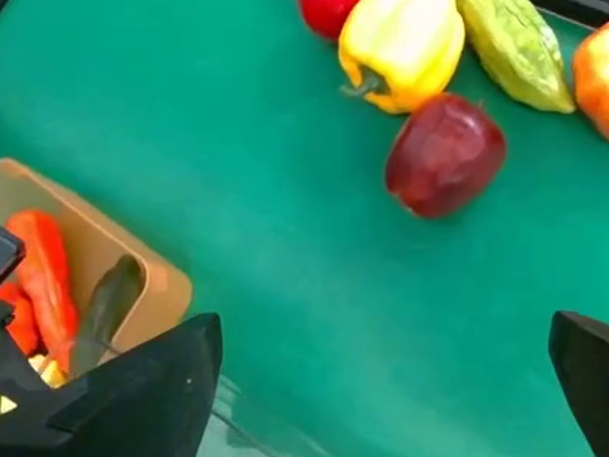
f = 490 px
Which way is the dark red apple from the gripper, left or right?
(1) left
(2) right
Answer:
2
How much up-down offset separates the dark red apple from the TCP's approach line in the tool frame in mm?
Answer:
6 mm up
